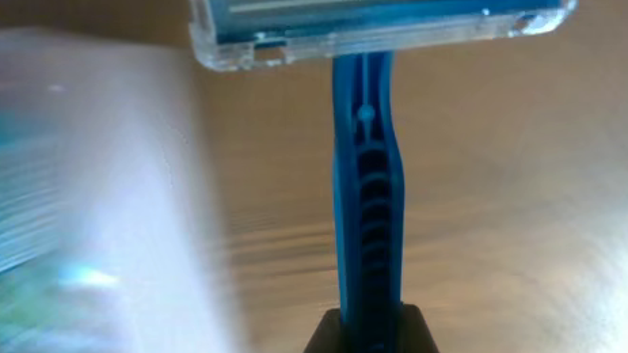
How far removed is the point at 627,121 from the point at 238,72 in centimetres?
18.8

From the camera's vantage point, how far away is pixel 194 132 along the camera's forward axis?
244mm

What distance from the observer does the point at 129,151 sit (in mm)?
255

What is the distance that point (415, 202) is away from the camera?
8.70 inches

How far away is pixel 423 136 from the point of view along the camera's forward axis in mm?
212

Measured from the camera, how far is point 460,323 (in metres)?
0.229

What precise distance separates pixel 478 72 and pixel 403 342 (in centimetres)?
15.8

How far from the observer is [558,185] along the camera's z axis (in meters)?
0.200

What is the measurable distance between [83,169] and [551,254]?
0.849ft

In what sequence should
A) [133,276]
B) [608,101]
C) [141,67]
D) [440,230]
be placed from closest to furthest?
[608,101], [440,230], [141,67], [133,276]

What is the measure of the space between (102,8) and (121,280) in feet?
0.507

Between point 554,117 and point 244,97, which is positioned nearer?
point 554,117

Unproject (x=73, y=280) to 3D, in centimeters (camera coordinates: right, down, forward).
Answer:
(-14.2, 6.2, 27.8)

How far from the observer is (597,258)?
203 millimetres

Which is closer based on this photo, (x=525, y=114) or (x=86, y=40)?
(x=525, y=114)

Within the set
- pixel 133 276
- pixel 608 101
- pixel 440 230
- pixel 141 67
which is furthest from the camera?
pixel 133 276

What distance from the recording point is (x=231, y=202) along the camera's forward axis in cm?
24.8

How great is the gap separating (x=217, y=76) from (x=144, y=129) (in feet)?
0.173

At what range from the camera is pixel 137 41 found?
24.0 centimetres

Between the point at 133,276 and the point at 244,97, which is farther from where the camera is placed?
the point at 133,276

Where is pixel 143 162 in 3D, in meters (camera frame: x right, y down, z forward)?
(-0.094, -0.008, 0.255)

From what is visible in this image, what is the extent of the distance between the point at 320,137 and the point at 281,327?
0.114 metres

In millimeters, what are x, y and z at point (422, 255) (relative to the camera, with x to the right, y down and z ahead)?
(57, 41, 226)
